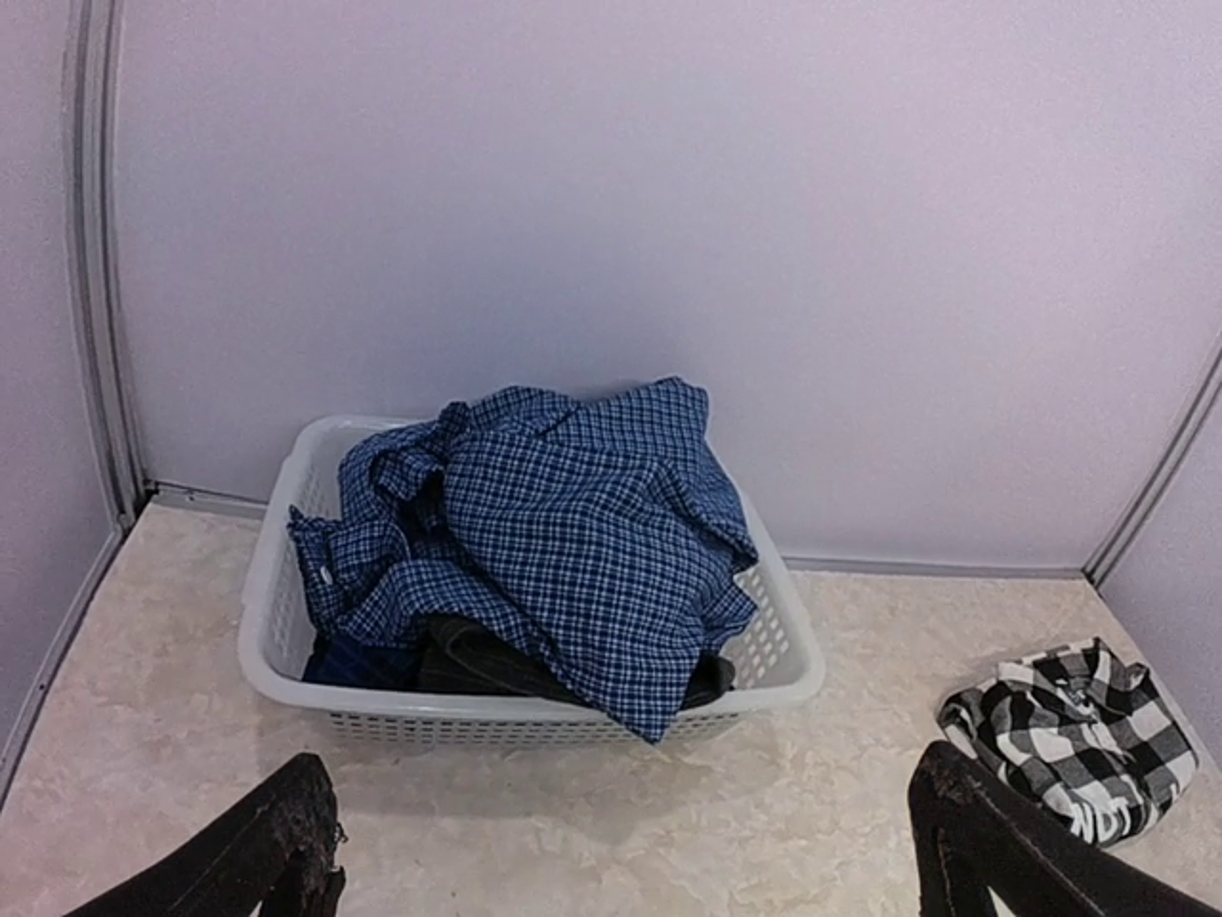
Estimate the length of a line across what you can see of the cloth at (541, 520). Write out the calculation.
Physical span ≈ 24.4 cm
Opposite edges: (347, 457), (734, 583)
Span in the image = √((734 − 347)² + (583 − 457)²) = 407 px
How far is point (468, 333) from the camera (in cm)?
48.3
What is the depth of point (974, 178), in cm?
46.8
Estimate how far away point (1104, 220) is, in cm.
50.4
